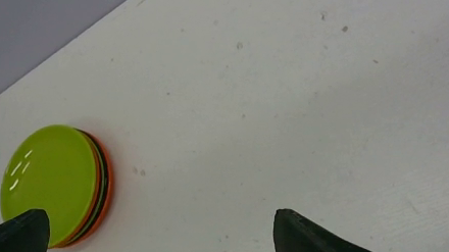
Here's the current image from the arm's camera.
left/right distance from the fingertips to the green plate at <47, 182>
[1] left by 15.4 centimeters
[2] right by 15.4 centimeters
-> [1]
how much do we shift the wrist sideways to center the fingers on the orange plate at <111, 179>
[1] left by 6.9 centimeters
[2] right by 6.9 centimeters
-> [1]
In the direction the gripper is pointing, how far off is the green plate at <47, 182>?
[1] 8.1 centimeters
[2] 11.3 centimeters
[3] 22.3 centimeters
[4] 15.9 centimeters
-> [3]
